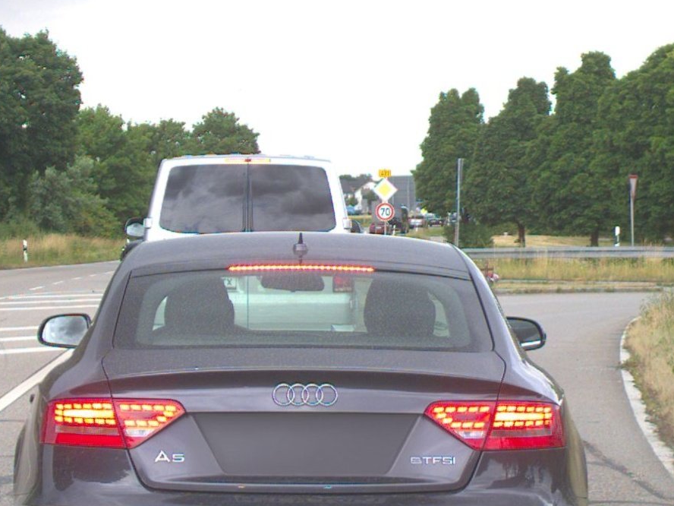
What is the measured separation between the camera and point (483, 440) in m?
7.51

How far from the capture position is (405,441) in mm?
7503

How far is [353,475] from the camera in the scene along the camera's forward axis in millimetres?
7568

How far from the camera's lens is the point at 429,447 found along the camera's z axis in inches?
296

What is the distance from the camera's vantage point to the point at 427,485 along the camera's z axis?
7.49 metres

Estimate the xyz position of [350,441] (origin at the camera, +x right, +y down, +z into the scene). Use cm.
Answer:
(4, 54, 749)

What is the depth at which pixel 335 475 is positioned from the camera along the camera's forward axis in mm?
7547

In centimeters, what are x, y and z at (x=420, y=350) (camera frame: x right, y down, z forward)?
(25, 30, 798)

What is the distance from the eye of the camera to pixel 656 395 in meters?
20.8

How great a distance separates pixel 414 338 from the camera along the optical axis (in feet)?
25.5

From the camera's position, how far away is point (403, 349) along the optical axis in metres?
7.79

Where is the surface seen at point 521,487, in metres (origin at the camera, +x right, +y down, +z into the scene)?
(0.53, 0.67, 7.50)

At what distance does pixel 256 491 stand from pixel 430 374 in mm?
609
